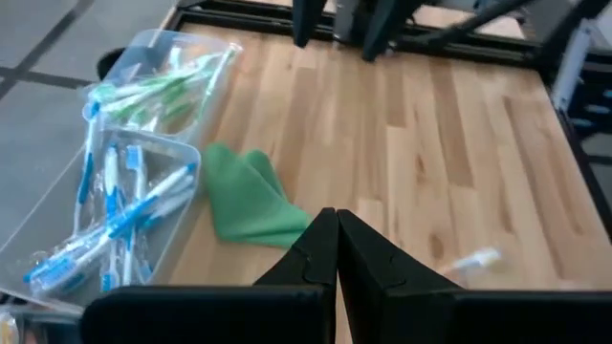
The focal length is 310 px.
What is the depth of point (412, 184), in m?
0.466
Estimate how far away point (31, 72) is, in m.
1.716
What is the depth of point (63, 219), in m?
0.340
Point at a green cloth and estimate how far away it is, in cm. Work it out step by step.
Pixel: (258, 219)
Edges: (250, 242), (260, 151)
Span in the image = sqrt((260 - 250)^2 + (242 - 151)^2) = 92 px
Real span ≈ 12.6 cm
Depth = focal length * real span / span in the image = 310 * 12.6 / 92 = 42.5 cm
